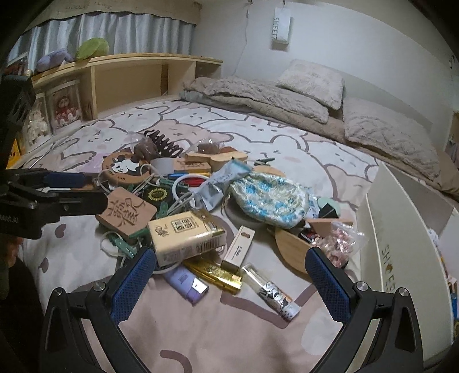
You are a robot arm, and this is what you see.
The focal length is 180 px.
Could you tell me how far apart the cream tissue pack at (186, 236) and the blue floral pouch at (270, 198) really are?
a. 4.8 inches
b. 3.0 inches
a
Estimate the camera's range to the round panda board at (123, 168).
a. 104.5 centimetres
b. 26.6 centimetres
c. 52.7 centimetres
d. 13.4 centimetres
b
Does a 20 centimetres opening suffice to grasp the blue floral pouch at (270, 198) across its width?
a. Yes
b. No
a
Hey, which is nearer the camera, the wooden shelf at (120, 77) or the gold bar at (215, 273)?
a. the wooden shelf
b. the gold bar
b
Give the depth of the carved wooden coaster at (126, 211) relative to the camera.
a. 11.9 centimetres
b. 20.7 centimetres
b
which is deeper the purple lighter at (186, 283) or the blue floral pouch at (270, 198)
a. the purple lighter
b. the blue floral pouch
b
